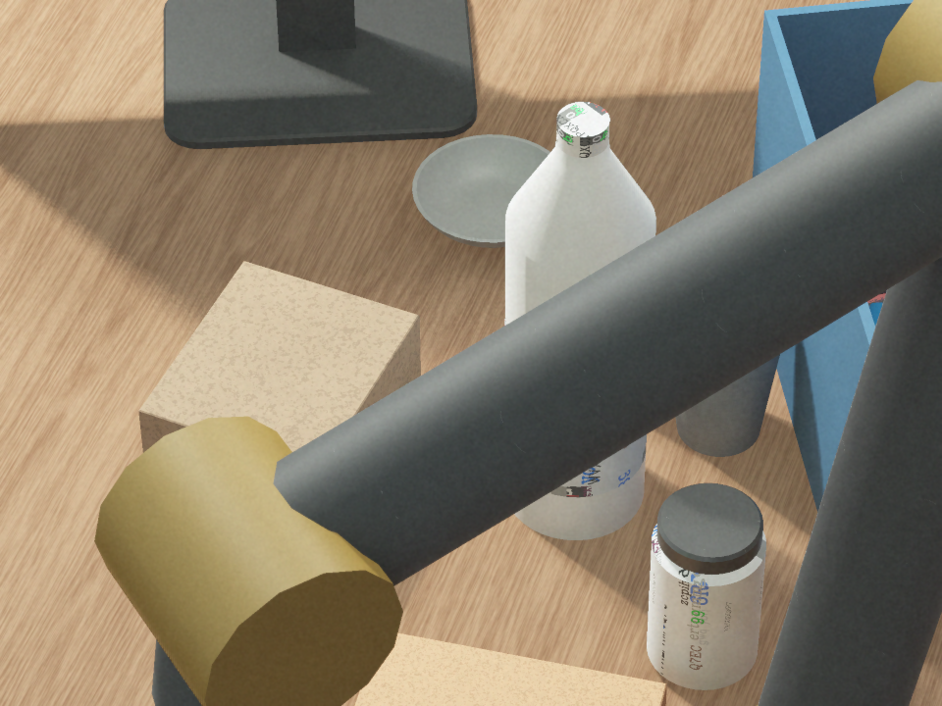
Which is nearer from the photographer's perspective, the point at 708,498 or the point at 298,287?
the point at 708,498

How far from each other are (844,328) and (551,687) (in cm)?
27.2

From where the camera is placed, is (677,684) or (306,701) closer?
(306,701)

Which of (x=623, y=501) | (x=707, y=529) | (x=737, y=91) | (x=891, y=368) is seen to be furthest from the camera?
(x=737, y=91)

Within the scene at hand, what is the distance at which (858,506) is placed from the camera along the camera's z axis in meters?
1.688

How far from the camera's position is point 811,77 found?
2.206 m

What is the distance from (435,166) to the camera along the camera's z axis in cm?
236.5

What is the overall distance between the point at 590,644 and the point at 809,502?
181 millimetres

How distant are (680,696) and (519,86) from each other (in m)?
0.560

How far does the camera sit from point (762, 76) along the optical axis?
2197 mm

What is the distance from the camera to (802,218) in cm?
152.1

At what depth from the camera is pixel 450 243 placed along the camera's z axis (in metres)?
2.340

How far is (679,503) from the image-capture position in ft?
6.597

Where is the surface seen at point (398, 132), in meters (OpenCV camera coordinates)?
(-0.050, -0.153, 2.407)

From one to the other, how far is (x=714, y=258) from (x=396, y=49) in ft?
3.207

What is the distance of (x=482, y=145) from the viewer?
7.801ft

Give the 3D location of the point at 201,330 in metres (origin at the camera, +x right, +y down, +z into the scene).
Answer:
(-0.170, -0.014, 2.177)
